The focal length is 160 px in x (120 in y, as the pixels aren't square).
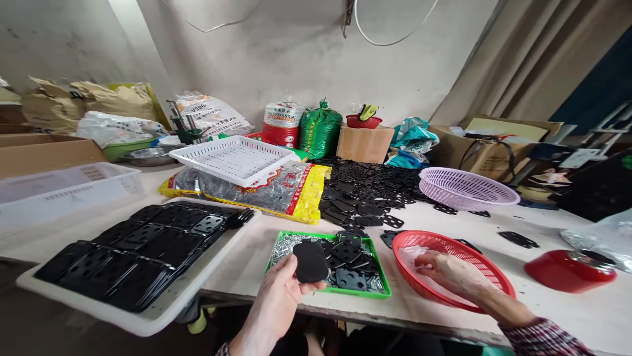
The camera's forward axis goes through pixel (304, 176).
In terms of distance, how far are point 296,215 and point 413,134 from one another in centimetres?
89.0

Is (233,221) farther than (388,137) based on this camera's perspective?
No

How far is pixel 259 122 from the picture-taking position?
133.2 cm

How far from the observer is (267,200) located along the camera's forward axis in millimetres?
509

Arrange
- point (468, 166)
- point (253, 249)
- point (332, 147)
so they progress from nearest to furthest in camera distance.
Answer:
point (253, 249) → point (468, 166) → point (332, 147)

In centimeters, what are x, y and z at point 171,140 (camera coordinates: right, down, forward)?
(-98.8, -35.5, 115.6)

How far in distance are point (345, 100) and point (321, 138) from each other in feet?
1.558

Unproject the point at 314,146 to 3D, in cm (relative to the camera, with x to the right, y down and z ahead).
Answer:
(7.6, -29.2, 111.9)

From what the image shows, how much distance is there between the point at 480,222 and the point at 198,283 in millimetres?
875

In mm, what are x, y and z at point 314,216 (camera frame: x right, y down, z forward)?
(31, 160, 483)

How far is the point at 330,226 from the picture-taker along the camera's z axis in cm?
49.6

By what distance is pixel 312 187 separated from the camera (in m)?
0.550

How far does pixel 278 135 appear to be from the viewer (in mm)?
1186

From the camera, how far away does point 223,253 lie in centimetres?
34.4

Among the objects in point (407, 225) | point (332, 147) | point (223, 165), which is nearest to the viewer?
point (407, 225)

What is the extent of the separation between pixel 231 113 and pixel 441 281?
1.564 metres

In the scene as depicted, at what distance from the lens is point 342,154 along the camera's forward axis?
104.8 cm

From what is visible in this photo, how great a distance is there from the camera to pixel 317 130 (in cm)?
108.4

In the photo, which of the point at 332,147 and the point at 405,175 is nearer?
the point at 405,175

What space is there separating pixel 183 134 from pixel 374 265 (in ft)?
4.068

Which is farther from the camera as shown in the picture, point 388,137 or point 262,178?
point 388,137

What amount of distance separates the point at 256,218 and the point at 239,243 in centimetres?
9.9

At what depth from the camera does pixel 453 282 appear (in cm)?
26.6
